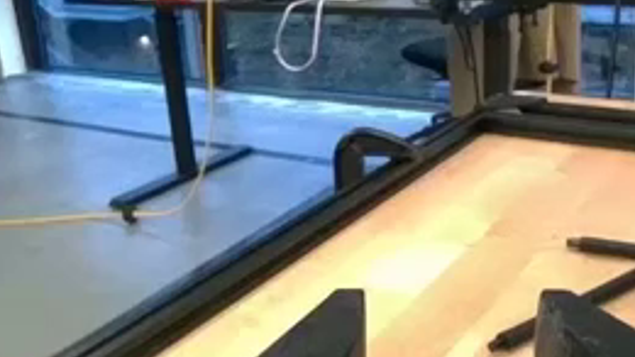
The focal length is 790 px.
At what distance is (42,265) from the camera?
2549 millimetres

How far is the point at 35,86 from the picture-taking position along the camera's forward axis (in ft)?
15.074

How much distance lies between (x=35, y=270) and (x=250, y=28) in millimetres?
1601

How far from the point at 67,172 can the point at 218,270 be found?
2.887 metres

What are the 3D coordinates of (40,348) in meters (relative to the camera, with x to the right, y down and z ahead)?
(-0.710, 0.439, 2.068)

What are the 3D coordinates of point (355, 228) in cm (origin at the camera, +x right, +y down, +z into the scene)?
(3.0, 3.9, 60.8)

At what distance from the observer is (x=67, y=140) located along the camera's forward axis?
144.13 inches

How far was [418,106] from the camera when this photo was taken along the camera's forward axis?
133.90 inches

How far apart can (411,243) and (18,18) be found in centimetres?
441.4

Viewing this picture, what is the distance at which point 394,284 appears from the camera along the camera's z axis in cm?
51.4

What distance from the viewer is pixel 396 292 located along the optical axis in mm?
502

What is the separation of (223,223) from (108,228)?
0.397 metres

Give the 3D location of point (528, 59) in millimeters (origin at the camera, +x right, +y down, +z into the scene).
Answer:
(669, -372, 2463)

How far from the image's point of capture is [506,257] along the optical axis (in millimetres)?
544

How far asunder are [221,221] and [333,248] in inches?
87.86

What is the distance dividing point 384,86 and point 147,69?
58.40 inches

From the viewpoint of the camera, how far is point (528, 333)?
17.47 inches

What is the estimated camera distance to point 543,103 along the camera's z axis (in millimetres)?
847
